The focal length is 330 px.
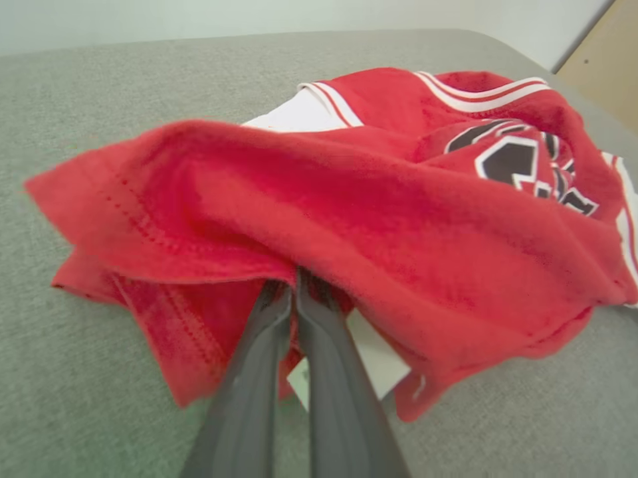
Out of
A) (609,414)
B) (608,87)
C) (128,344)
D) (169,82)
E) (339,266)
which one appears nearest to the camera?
(339,266)

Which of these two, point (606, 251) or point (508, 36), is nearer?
point (606, 251)

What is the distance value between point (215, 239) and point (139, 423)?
0.064 m

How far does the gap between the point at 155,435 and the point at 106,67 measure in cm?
22.3

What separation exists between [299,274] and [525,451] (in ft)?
0.424

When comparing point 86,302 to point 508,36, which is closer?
point 86,302

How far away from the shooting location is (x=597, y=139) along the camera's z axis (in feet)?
1.186

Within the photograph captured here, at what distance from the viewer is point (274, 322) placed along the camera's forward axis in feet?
0.248

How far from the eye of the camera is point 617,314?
0.205 m

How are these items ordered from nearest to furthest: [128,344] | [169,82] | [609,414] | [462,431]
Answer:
1. [128,344]
2. [462,431]
3. [609,414]
4. [169,82]

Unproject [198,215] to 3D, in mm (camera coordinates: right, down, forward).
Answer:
(-34, -7, 88)

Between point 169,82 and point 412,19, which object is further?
point 412,19

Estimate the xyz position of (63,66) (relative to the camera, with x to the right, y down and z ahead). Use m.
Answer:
(-0.165, -0.112, 0.188)

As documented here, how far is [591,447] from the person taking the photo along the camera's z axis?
15.2 cm

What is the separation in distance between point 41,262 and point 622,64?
1440 millimetres

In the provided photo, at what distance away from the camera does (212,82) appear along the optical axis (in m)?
0.217

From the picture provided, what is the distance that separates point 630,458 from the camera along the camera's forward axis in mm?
158

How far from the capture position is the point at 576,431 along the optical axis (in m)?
0.153

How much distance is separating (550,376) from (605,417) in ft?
0.114

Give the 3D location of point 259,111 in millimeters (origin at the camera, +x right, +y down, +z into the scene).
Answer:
(-39, -83, 207)

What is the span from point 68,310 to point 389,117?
0.199 m

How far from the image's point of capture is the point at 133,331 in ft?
0.363

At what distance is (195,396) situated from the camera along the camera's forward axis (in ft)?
0.330
